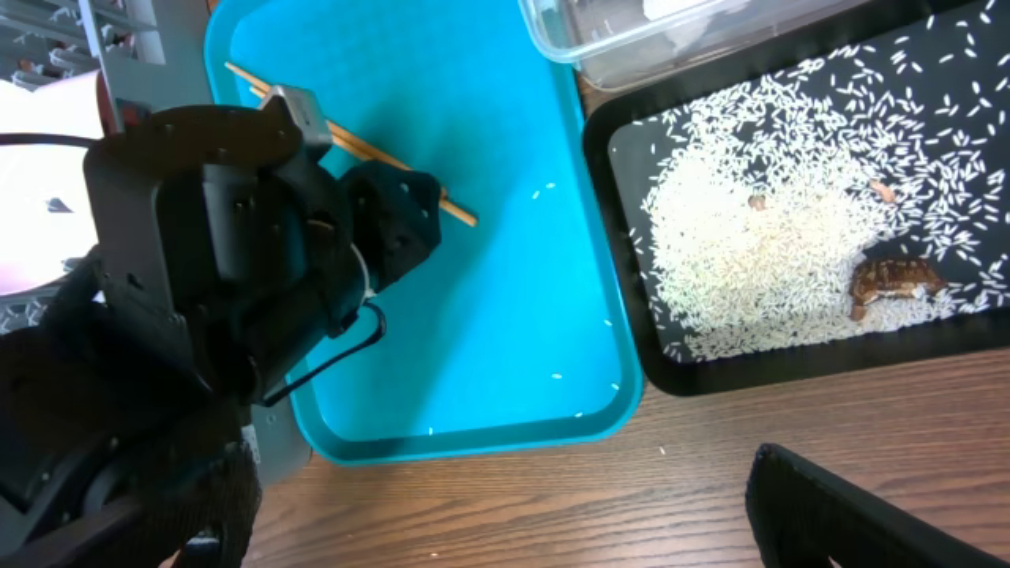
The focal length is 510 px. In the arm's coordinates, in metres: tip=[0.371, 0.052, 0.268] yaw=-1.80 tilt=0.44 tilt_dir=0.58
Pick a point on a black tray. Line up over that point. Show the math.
Black tray: pixel (955, 336)
Going straight down, the gripper lands at: (631, 288)
Offset right in the image: about 0.175 m
Offset up in the image: about -0.017 m
Image right, in the arm's axes = (cos(yaw), sin(yaw)) = (cos(-1.80), sin(-1.80)) = (-0.227, -0.974)
Image up, in the arm's axes = (-sin(yaw), cos(yaw)) = (0.974, -0.227)
Move = offset right * image right + offset up * image up = 0.175 * (-0.227, -0.974) + (-0.017) * (0.974, -0.227) = (-0.056, -0.167) m
Goal = tip + move = (0.371, 0.052) + (-0.056, -0.167) = (0.315, -0.115) m
Distance to move = sqrt((-0.056)^2 + (-0.167)^2) = 0.176 m
Lined up before the move (within 0.02 m)? 0.176 >= 0.02, so no
